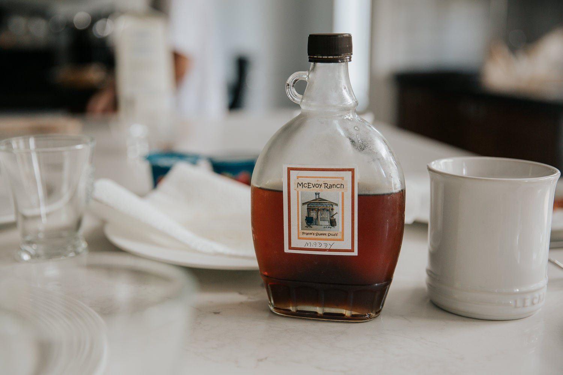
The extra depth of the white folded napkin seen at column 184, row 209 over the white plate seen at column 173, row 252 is 97 mm.
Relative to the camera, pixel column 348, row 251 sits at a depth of 526 mm.
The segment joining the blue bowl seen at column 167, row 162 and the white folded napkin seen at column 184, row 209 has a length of 98 mm.
